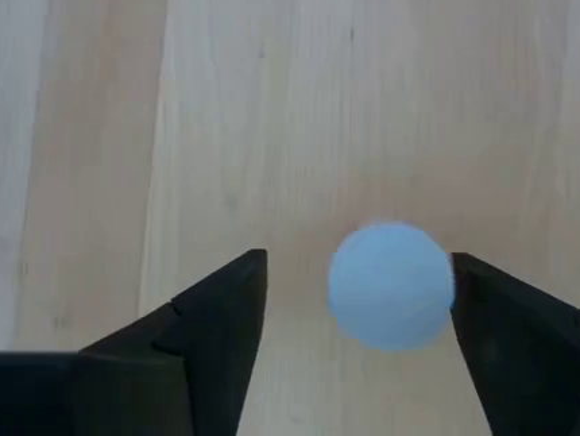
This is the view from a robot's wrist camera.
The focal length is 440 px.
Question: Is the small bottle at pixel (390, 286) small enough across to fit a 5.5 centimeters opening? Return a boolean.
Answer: True

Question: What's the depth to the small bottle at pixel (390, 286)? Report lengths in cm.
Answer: 8.8 centimeters.

